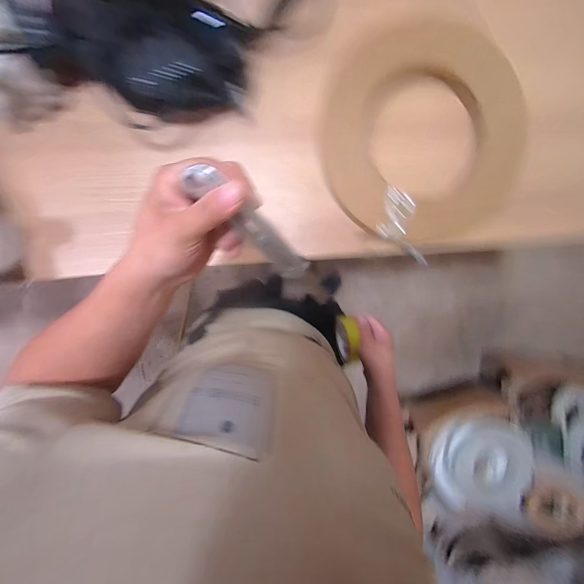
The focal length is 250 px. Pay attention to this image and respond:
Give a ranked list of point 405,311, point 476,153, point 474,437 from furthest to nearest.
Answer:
1. point 405,311
2. point 474,437
3. point 476,153

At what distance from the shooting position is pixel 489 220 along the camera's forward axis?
1.329ft

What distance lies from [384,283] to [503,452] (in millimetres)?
899

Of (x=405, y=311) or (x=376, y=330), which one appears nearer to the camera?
(x=376, y=330)

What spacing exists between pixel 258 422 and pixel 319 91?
0.43 m

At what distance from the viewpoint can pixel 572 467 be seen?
1.10 m

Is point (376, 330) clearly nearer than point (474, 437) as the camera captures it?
Yes

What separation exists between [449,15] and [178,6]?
1.144 ft

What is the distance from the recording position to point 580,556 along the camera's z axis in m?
0.93

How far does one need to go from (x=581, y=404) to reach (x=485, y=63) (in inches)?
58.91

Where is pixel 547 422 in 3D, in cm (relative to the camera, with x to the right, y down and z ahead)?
(114.8, 58.5, 111.2)

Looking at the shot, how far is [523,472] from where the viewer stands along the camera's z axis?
1.11m

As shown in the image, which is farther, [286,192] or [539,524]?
[539,524]

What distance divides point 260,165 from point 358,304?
108.6 cm

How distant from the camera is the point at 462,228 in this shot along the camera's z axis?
429 millimetres

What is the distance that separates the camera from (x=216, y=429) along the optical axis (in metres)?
0.18

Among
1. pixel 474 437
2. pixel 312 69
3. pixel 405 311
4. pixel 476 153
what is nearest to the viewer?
pixel 312 69

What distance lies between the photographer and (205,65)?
12.25 inches

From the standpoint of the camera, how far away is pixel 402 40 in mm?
345

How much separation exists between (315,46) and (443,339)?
1.43 meters

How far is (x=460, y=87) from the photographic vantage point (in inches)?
14.37

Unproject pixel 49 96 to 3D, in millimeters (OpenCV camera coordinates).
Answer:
(-328, -264, 334)

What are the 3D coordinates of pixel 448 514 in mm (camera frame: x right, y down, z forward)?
(697, 991, 1105)
